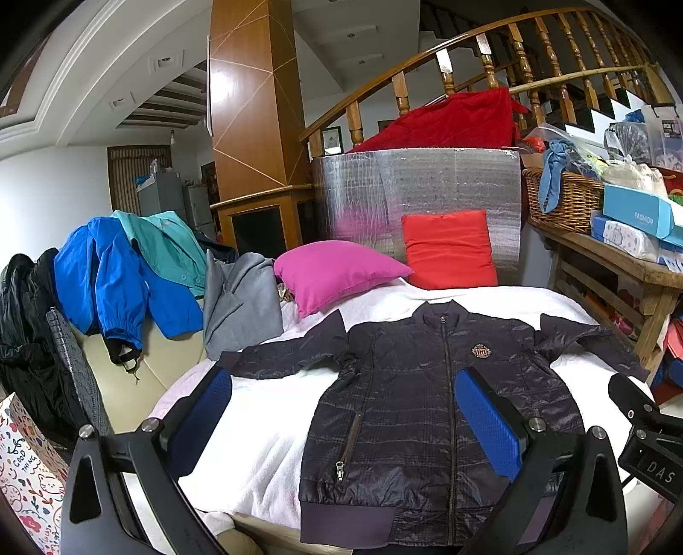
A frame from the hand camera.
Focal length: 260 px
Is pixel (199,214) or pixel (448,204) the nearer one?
Pixel (448,204)
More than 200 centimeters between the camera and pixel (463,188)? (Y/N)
N
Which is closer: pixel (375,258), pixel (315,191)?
Pixel (375,258)
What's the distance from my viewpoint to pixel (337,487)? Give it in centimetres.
Roughly 32.1 centimeters
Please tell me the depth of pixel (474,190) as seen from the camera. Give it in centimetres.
Roughly 106.1 centimeters
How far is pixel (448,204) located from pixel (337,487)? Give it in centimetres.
Roughly 120.7 centimeters
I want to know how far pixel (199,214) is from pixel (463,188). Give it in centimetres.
Roughly 423.6 centimeters
